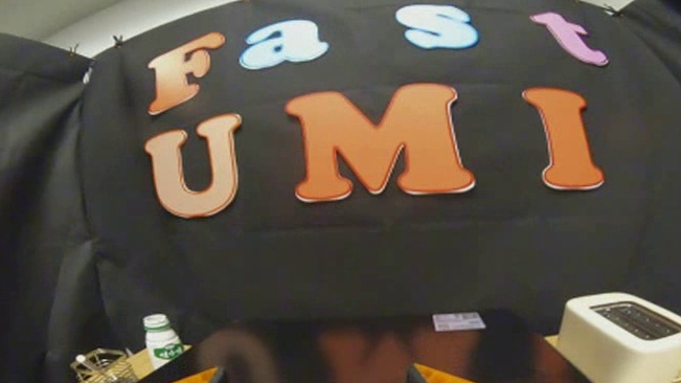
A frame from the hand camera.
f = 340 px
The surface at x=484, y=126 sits 620 millimeters from the camera.
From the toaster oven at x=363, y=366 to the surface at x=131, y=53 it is 1080 millimeters.
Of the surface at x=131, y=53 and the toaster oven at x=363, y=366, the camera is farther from the surface at x=131, y=53.
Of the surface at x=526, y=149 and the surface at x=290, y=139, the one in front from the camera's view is the surface at x=526, y=149.
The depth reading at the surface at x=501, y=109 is 613 millimeters.
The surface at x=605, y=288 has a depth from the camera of 554 millimeters.
